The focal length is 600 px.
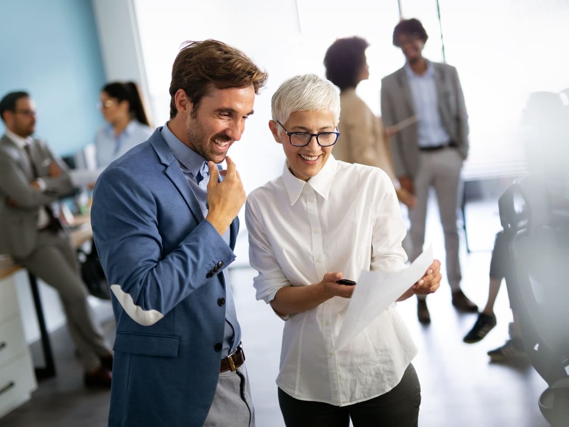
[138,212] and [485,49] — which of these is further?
[485,49]

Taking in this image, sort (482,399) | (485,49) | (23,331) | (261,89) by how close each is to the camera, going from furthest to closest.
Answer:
(485,49) > (23,331) > (482,399) > (261,89)

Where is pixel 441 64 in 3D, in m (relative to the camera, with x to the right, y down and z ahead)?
(1.07, -1.01, 4.08)

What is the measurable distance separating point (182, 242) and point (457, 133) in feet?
10.4

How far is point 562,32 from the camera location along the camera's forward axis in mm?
3844

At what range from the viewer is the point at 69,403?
357 cm

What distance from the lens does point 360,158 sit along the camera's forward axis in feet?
11.5

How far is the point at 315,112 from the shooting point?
147 cm

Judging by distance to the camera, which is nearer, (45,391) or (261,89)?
(261,89)

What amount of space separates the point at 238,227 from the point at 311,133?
32cm

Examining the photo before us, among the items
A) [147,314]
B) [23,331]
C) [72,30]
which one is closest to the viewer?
[147,314]

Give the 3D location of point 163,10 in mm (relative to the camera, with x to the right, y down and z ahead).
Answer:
(-1101, -1849, 5498)

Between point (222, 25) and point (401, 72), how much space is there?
74.8 inches

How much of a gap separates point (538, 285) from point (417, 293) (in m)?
1.12

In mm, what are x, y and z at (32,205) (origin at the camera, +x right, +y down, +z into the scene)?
(-1517, -50, 3620)

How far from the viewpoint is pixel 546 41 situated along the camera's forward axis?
3973 millimetres

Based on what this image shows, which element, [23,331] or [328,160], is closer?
[328,160]

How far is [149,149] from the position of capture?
1.40m

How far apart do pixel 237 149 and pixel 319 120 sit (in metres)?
4.03

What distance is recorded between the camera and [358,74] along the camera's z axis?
3.52 m

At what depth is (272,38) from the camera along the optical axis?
5.07 m

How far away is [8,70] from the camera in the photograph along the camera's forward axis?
464 centimetres

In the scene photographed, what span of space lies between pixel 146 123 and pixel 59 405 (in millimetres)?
1856
